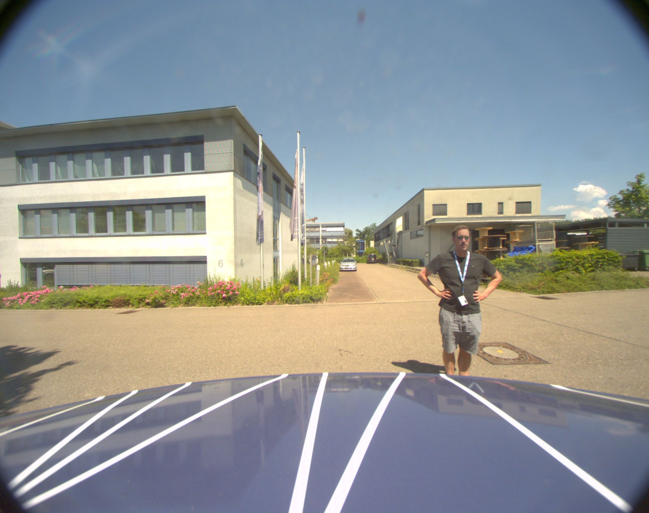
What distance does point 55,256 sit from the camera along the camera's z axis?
13471mm

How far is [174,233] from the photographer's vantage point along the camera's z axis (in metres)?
12.5

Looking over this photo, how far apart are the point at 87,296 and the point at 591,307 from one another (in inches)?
701

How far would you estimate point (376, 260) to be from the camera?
43673 mm

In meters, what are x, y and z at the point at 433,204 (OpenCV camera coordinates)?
(12.42, -6.26, 26.20)

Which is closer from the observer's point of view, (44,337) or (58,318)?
(44,337)

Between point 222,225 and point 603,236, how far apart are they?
24845 mm

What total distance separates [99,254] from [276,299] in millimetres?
11995

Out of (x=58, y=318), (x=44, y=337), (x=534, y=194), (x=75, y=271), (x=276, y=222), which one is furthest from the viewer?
(x=534, y=194)

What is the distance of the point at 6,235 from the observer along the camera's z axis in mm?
13921

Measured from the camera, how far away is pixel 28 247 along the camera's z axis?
13.7 metres

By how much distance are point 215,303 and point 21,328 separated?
5354 mm

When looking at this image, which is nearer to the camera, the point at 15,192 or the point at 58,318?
the point at 58,318

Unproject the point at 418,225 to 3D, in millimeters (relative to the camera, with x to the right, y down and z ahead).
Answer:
(11643, -4176, 28528)

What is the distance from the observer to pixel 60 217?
13560mm

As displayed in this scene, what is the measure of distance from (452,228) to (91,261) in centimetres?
3109

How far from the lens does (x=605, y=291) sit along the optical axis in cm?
819

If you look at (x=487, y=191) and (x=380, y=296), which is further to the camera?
(x=487, y=191)

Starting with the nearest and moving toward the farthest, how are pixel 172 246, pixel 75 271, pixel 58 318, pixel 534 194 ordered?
1. pixel 58 318
2. pixel 172 246
3. pixel 75 271
4. pixel 534 194

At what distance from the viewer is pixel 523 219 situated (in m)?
22.7

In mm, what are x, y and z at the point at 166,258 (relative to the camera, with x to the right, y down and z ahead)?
(-8699, -57, 12482)

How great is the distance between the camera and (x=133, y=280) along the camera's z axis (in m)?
12.9

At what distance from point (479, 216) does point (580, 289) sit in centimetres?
2018
